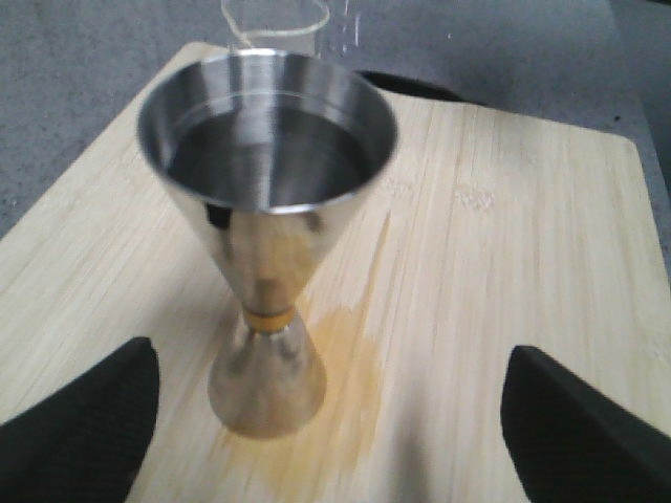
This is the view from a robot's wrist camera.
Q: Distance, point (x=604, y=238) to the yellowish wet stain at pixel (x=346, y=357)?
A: 14.1 cm
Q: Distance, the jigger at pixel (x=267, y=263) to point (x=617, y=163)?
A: 25.3 cm
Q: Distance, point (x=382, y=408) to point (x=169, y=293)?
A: 9.2 cm
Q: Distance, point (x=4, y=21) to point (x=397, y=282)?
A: 32.6 cm
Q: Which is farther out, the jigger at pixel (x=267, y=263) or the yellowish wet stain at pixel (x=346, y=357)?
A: the yellowish wet stain
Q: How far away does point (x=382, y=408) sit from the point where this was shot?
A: 18.1 cm
